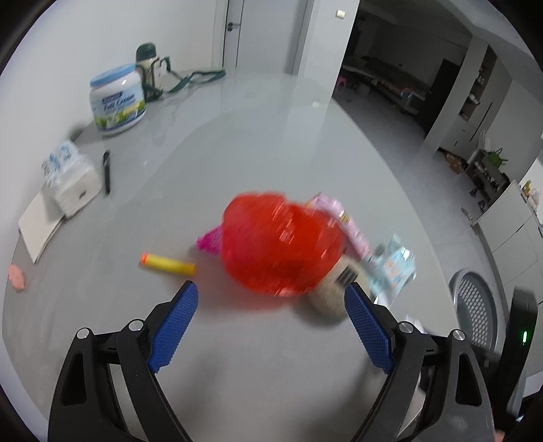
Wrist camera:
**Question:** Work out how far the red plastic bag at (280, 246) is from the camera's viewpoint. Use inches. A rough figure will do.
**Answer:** Looks like 6 inches.

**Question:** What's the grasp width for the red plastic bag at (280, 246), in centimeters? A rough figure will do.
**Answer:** Approximately 10 centimeters.

